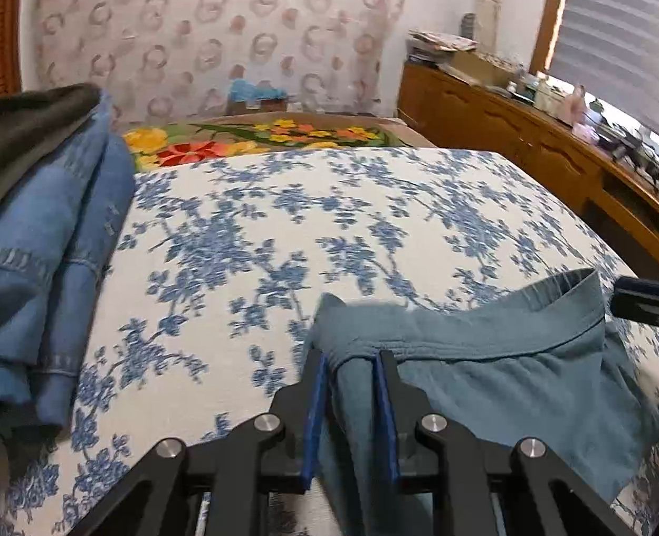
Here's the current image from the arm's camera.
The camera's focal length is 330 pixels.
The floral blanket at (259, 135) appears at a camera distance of 109 cm.
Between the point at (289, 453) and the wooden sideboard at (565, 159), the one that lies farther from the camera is the wooden sideboard at (565, 159).
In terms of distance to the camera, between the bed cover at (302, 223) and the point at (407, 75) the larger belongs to the point at (407, 75).
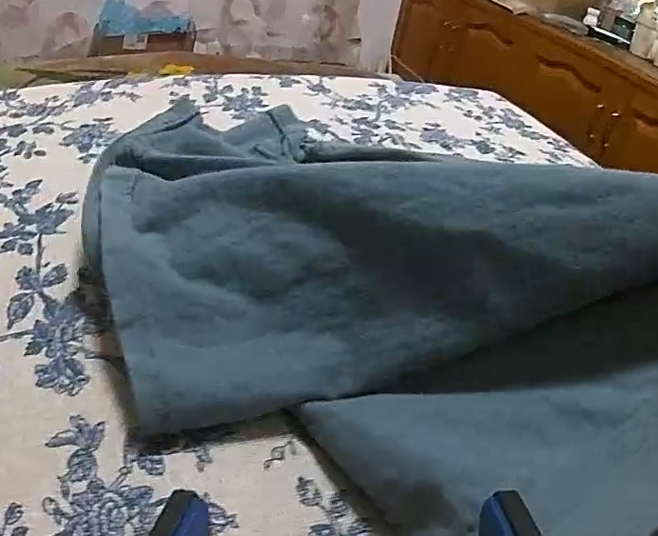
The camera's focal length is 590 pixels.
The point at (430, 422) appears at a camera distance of 16 cm.
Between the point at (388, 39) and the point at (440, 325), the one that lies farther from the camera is the point at (388, 39).
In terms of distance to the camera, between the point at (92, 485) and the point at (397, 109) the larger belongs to the point at (397, 109).
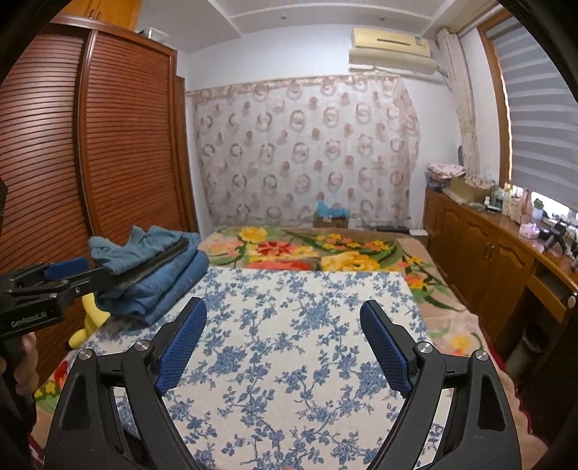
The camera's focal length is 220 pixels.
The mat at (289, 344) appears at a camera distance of 35 cm.
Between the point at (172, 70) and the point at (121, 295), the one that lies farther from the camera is the point at (172, 70).
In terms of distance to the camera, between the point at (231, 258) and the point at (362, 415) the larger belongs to the point at (231, 258).
